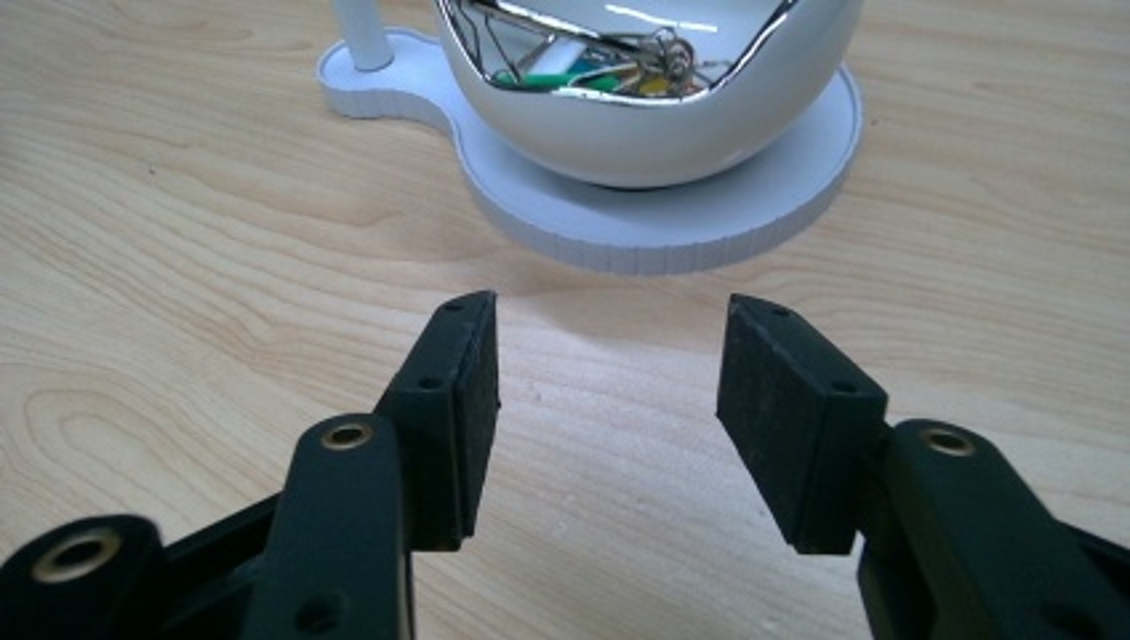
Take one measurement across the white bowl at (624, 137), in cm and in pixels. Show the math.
Real size ≈ 10.5 cm
Edges: (467, 94), (816, 94)
Size in pixels = 816 - 467 = 349 px
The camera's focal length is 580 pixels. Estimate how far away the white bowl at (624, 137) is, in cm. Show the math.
Distance = focal length · real size / size in pixels = 580 · 10.5 / 349 = 17.4 cm
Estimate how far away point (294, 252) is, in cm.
23.9
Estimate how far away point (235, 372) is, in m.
0.207
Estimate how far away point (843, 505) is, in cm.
7.8
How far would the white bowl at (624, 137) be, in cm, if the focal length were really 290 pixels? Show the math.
Distance = focal length · real size / size in pixels = 290 · 10.5 / 349 = 8.7 cm
